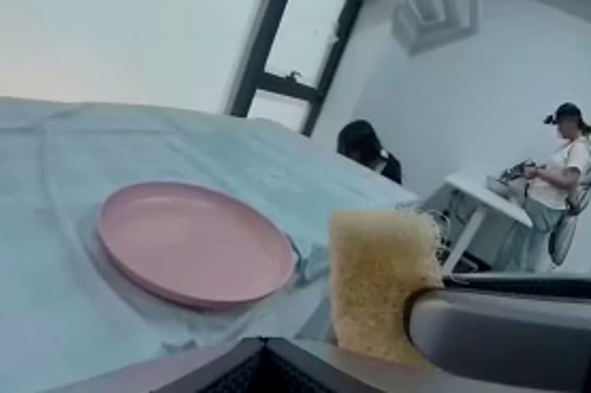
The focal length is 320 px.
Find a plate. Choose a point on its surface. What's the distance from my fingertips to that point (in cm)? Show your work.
Where the fingertips would meet: at (285, 324), depth: about 11.0 cm
Plate: at (199, 246), depth: about 40.4 cm
Forward = object depth - fingertip depth = 40.4 - 11.0 = 29.4 cm
Right of the fingertips: about -9.0 cm
Down from the fingertips: about 3.7 cm
Total distance = sqrt(forward^2 + right^2 + down^2) = sqrt(29.4^2 + (-9.0)^2 + 3.7^2) = 31.0 cm
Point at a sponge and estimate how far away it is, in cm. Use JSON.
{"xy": [385, 283], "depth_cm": 11.1}
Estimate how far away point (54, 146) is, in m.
0.51
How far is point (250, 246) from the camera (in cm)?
44.1
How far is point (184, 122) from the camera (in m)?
0.94
